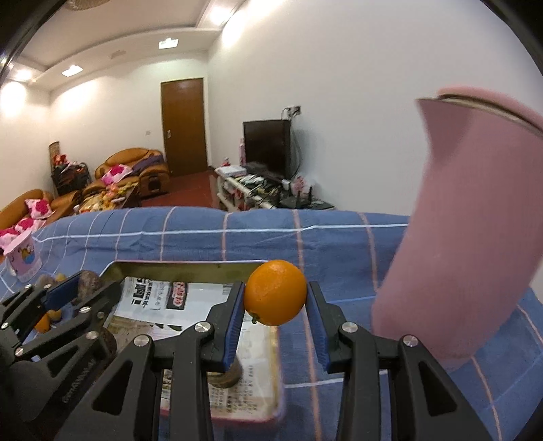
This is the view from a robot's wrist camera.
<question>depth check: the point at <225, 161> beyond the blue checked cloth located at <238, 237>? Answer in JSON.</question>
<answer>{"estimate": true}</answer>
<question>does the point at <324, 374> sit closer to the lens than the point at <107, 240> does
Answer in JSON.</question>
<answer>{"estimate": true}</answer>
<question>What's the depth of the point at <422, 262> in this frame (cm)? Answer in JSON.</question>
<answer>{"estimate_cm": 12.1}</answer>
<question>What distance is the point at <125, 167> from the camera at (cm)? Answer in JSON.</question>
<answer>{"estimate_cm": 272.3}</answer>
